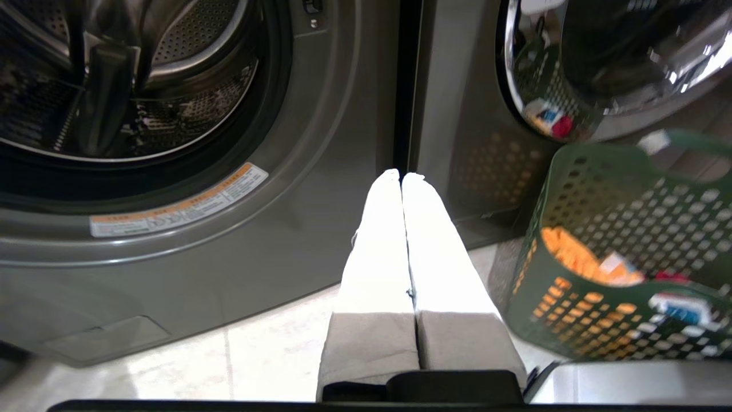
Prompt: which of the spot at [591, 225] and the spot at [648, 317] does the camera see from farther away
Response: The spot at [591, 225].

Prompt: Farther one, the spot at [362, 90] or the tiled floor seen at [269, 367]?
Response: The tiled floor seen at [269, 367].

Prompt: Please identify which of the spot at [75, 206] and the spot at [281, 256] is nearest the camera.
Response: The spot at [75, 206].

Prompt: Depth difference? the spot at [553, 222] vs. the spot at [205, 166].
Response: 260 millimeters.

Prompt: Can you estimate how far the spot at [75, 206] is from the tiled floor seen at [269, 367]?
Response: 432 millimeters.

Prompt: How far from the spot at [281, 256] is the spot at [591, 225]?
Response: 601 millimeters.

